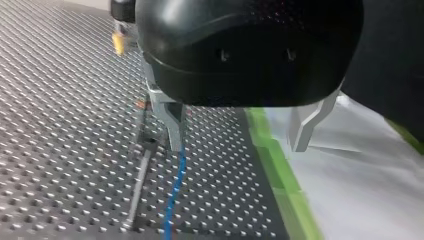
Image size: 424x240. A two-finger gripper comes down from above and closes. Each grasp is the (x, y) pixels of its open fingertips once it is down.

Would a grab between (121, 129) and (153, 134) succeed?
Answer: Yes

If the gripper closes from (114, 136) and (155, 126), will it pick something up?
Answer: Yes

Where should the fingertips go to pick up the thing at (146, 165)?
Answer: [[127, 147], [157, 126]]

